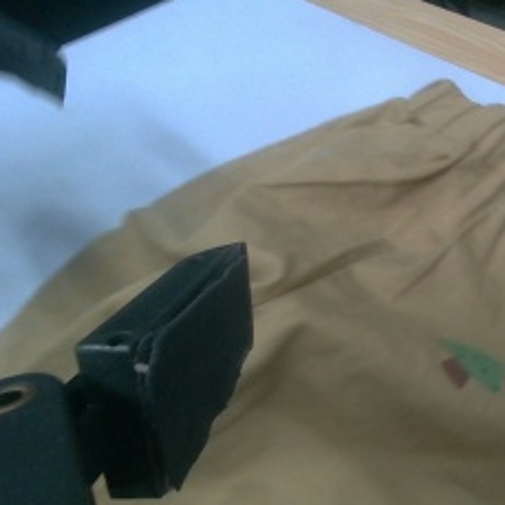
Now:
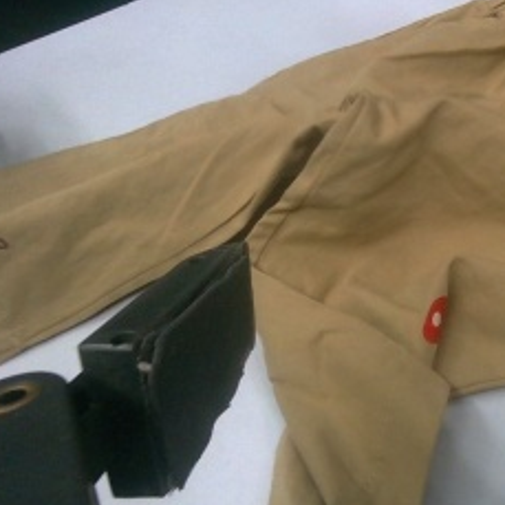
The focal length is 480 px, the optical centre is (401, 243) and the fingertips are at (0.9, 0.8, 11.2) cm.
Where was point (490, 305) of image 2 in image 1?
out of view
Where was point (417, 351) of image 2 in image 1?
out of view
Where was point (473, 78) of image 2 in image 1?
[370, 211]
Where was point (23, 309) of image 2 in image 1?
out of view
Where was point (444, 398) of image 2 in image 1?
out of view
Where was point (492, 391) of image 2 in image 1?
out of view
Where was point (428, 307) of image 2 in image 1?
out of view
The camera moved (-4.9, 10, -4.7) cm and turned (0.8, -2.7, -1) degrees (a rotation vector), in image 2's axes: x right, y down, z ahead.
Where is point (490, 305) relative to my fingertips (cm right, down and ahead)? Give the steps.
Match in image 1: out of view, so can't triangulate
Estimated depth ≈ 19.9 cm
Right of the camera = (x - centre x) · depth / focal length = (490 - 401) · 19.9 / 480 = 3.7 cm
Down from the camera = (y - centre y) · depth / focal length = (305 - 243) · 19.9 / 480 = 2.6 cm
From the fingertips = (right, down, depth) - fingertips = (3.7, 2.6, 19.9) - (0.9, 0.8, 11.2) = (2.8, 1.8, 8.7) cm
Between the fingers? no
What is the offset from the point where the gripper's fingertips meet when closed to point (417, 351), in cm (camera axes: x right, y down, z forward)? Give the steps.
Match in image 1: out of view, so can't triangulate
Estimated depth ≈ 19.2 cm
Right of the camera = (x - centre x) · depth / focal length = (417 - 401) · 19.2 / 480 = 0.6 cm
Down from the camera = (y - centre y) · depth / focal length = (351 - 243) · 19.2 / 480 = 4.3 cm
From the fingertips = (right, down, depth) - fingertips = (0.6, 4.3, 19.2) - (0.9, 0.8, 11.2) = (-0.3, 3.5, 8.0) cm
Between the fingers? no
